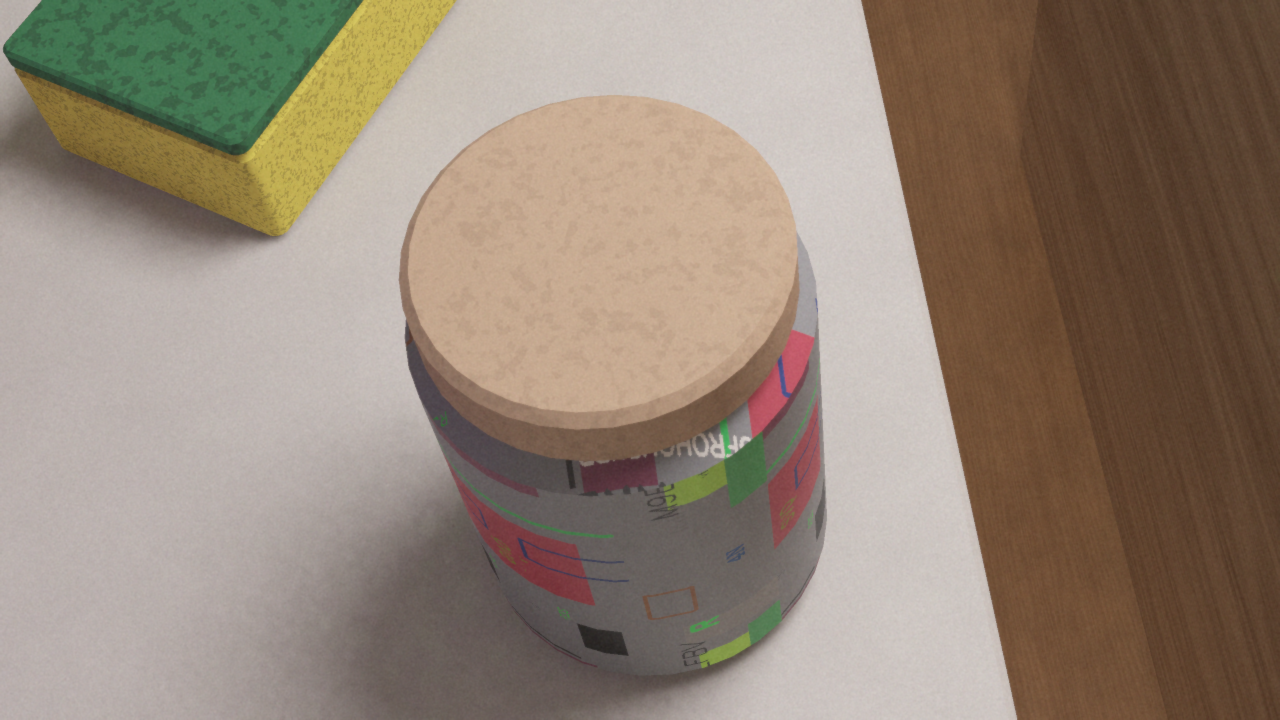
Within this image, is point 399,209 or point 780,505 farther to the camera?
point 399,209

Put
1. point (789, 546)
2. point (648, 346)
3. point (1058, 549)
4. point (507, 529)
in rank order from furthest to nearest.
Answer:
point (1058, 549), point (789, 546), point (507, 529), point (648, 346)

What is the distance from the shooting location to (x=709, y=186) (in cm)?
31.1

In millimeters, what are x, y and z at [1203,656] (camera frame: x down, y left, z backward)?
(194, -368, -1199)

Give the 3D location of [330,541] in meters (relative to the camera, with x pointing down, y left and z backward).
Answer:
(0.040, 0.069, -0.407)

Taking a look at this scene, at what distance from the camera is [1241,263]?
0.992 m

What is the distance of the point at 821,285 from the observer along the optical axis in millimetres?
428

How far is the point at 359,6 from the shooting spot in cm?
44.3

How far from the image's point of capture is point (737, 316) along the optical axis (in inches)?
11.72

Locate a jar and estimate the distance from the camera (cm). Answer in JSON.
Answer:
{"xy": [624, 377], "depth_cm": 29.4}

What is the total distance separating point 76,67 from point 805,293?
0.206 metres

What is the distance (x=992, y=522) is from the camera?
1.425 m

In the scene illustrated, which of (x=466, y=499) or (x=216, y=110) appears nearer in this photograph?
(x=466, y=499)

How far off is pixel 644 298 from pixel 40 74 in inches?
8.16

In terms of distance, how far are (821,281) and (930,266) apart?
3.750ft

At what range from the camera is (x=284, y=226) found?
44.8 cm

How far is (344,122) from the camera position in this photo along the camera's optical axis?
45.5 centimetres

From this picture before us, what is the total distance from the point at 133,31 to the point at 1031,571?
1.078 meters
